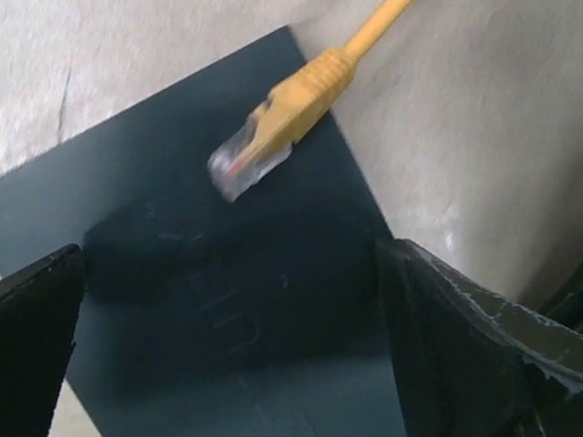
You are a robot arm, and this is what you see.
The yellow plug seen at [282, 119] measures 1.3 cm across.
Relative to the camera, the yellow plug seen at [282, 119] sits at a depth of 13.7 cm.
